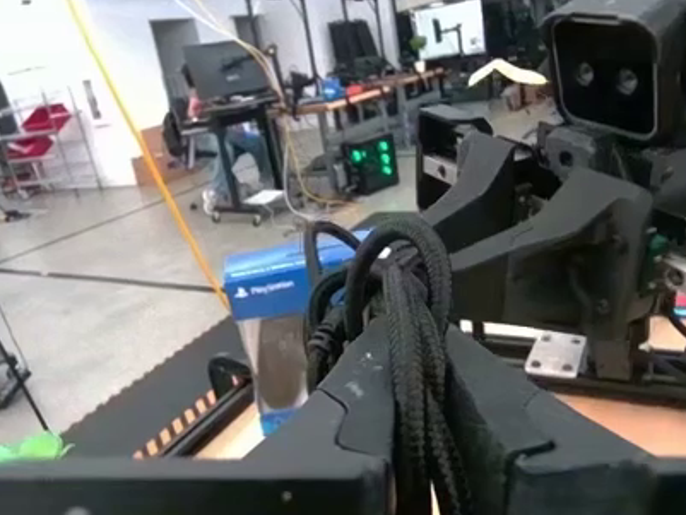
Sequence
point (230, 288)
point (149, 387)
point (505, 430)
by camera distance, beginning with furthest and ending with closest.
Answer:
point (149, 387)
point (230, 288)
point (505, 430)

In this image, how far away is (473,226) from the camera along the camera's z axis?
0.22m

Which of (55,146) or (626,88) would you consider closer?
(626,88)

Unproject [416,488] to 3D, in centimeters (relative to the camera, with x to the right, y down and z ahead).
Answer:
(1.0, 3.2, 7.7)

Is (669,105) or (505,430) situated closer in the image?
(505,430)

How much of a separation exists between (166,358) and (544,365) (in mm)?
2284

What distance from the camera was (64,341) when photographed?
2967 millimetres

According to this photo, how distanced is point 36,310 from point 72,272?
60.5cm

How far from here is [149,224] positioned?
16.199ft

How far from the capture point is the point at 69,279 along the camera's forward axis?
154.94 inches

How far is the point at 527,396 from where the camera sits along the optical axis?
0.235ft

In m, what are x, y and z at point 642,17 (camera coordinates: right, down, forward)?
(0.101, -0.080, 0.181)

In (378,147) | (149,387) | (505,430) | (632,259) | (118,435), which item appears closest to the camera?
(505,430)

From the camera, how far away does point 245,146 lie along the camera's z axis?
183.88 inches

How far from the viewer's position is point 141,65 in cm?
582.2

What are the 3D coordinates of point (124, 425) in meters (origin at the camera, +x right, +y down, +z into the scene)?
(-0.826, 0.634, 2.112)

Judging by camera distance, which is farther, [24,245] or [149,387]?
[24,245]

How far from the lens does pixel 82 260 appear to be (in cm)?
425.6

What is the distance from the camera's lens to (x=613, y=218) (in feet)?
0.61

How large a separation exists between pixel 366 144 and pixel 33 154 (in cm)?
364.7

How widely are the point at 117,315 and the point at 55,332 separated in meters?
0.33

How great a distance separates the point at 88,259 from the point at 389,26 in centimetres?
370.4

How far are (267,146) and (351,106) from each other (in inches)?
33.62
